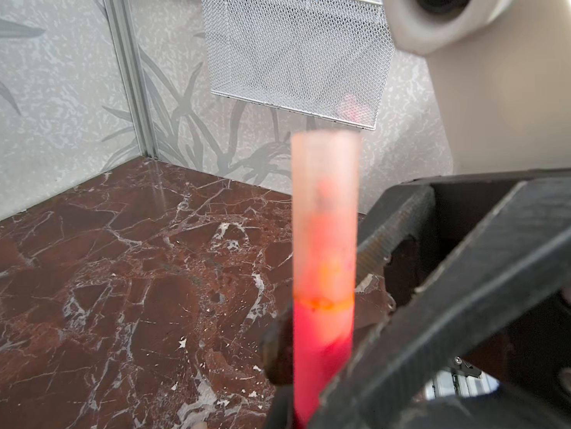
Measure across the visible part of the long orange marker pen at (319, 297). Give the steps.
Real size ≈ 1.5 cm
Edges: (293, 297), (353, 297)
Size in pixels = 353 − 293 = 60 px
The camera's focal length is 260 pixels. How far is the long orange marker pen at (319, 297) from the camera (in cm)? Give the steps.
Depth = focal length × real size ÷ size in pixels = 260 × 1.5 ÷ 60 = 6.5 cm
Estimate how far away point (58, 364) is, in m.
0.290
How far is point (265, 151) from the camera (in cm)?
69.5
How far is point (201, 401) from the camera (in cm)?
28.4
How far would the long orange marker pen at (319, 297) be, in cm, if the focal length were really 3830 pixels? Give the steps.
Depth = focal length × real size ÷ size in pixels = 3830 × 1.5 ÷ 60 = 95.8 cm
